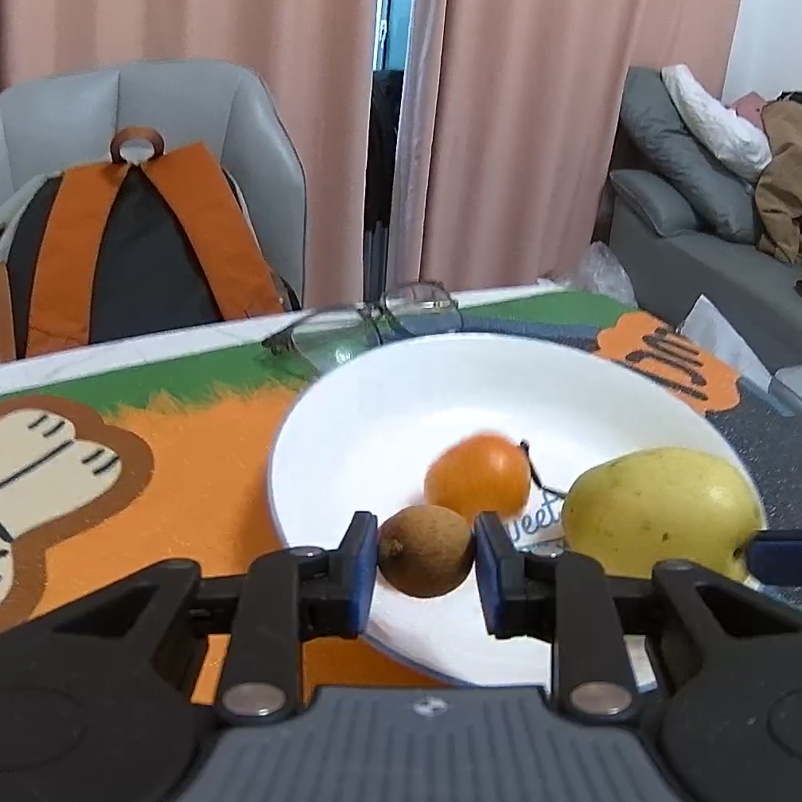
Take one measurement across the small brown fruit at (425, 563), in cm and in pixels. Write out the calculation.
True span ≈ 2.2 cm
Edge pixels: (425, 505), (425, 597)
Apparent span = 597 - 505 = 92 px
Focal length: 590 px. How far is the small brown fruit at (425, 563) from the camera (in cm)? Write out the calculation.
Depth = focal length * true span / apparent span = 590 * 2.2 / 92 = 14.1 cm
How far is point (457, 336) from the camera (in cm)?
30.6
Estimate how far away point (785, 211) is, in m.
1.614
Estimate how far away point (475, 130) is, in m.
1.525
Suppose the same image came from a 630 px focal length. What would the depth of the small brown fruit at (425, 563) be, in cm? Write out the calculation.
Depth = focal length * true span / apparent span = 630 * 2.2 / 92 = 15.1 cm
